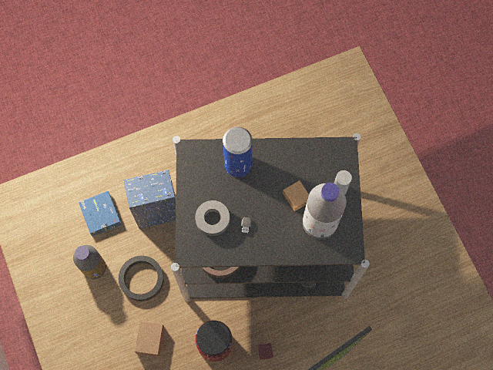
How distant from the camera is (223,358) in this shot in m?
1.730

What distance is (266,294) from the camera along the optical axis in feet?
5.906

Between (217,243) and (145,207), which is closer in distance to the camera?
(217,243)

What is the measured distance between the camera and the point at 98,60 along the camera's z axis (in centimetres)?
267.8

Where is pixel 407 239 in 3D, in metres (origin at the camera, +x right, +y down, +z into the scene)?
(0.373, 0.126, 1.851)

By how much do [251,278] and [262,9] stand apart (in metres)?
1.349

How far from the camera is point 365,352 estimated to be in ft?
5.805

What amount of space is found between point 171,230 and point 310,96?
0.473 m

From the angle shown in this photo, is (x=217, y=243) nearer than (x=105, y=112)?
Yes

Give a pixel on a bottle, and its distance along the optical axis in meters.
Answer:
(89,261), 1.712 meters

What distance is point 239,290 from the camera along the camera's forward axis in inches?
70.98

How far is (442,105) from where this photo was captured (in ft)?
8.626

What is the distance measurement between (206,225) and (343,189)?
266mm

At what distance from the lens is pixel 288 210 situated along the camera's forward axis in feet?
5.019

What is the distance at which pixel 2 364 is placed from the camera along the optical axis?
2303mm

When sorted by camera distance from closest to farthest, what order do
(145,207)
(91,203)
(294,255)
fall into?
(294,255) < (145,207) < (91,203)

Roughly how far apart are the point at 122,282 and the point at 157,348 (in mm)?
170

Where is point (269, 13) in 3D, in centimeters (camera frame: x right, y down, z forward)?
(7.8, -58.6, 273.6)
